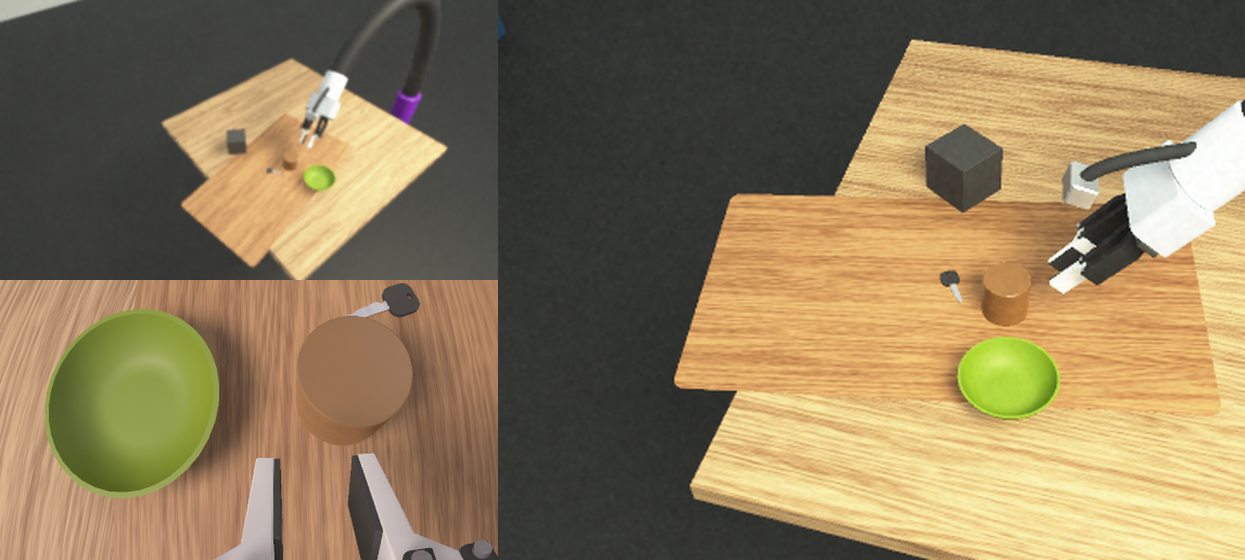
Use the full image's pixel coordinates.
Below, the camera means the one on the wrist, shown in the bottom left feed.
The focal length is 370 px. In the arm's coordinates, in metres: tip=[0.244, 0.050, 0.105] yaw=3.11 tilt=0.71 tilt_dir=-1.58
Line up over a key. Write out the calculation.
Key: pixel (392, 303)
Where the gripper would land if lowered vertically: (306, 490)
Gap right in the image ≈ 0.061 m
Gap up in the image ≈ 0.111 m
Image right, in the arm's axes = (cos(yaw), sin(yaw)) = (cos(3.11), sin(3.11)) = (-1.000, 0.032)
Image up, in the arm's axes = (-sin(yaw), cos(yaw)) = (-0.032, -1.000)
Move = gap right × image right + gap up × image up = 0.061 × (-1.000, 0.032) + 0.111 × (-0.032, -1.000) = (-0.065, -0.109) m
New position = tip + move = (0.244, 0.050) + (-0.065, -0.109) = (0.179, -0.059) m
Distance to move = √((-0.065)² + (-0.109)²) = 0.127 m
Already lined up (within 0.02 m)? 0.127 ≥ 0.02, so no
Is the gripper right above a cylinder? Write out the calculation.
Cylinder: pixel (351, 379)
Where the gripper would land if lowered vertically: (306, 490)
Gap right in the image ≈ 0.020 m
Gap up in the image ≈ 0.046 m
Image right, in the arm's axes = (cos(yaw), sin(yaw)) = (cos(3.11), sin(3.11)) = (-1.000, 0.032)
Image up, in the arm's axes = (-sin(yaw), cos(yaw)) = (-0.032, -1.000)
Move = gap right × image right + gap up × image up = 0.020 × (-1.000, 0.032) + 0.046 × (-0.032, -1.000) = (-0.021, -0.045) m
New position = tip + move = (0.244, 0.050) + (-0.021, -0.045) = (0.223, 0.005) m
Distance to move = √((-0.021)² + (-0.045)²) = 0.050 m
Lined up (within 0.02 m)? 0.050 ≥ 0.02, so no
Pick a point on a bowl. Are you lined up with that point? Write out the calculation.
Bowl: pixel (131, 403)
Where the gripper would land if lowered vertically: (306, 490)
Gap right in the image ≈ -0.100 m
Gap up in the image ≈ 0.052 m
Image right, in the arm's axes = (cos(yaw), sin(yaw)) = (cos(3.11), sin(3.11)) = (-1.000, 0.032)
Image up, in the arm's axes = (-sin(yaw), cos(yaw)) = (-0.032, -1.000)
Move = gap right × image right + gap up × image up = -0.100 × (-1.000, 0.032) + 0.052 × (-0.032, -1.000) = (0.098, -0.055) m
New position = tip + move = (0.244, 0.050) + (0.098, -0.055) = (0.342, -0.005) m
Distance to move = √(0.098² + (-0.055)²) = 0.112 m
Lined up (within 0.02 m)? 0.112 ≥ 0.02, so no
